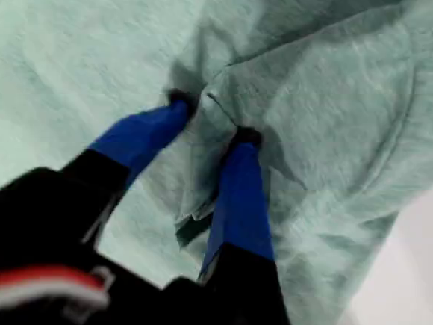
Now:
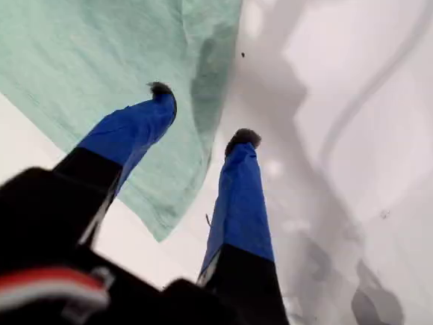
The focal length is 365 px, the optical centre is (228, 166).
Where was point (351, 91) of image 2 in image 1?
out of view
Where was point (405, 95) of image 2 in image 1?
out of view
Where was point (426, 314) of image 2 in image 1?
out of view
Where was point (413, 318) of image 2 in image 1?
out of view
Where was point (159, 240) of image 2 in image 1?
out of view
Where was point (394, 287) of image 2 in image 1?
out of view
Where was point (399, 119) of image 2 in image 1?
out of view
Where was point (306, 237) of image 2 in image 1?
out of view
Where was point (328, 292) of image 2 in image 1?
out of view
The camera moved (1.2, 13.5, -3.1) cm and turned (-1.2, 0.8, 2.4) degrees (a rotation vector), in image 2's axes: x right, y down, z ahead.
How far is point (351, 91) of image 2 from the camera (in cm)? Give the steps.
Same point in image 1: out of view, so can't triangulate
Depth by eye ≈ 21.5 cm
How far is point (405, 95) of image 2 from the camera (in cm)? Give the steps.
Same point in image 1: out of view, so can't triangulate
Depth by eye ≈ 20.6 cm
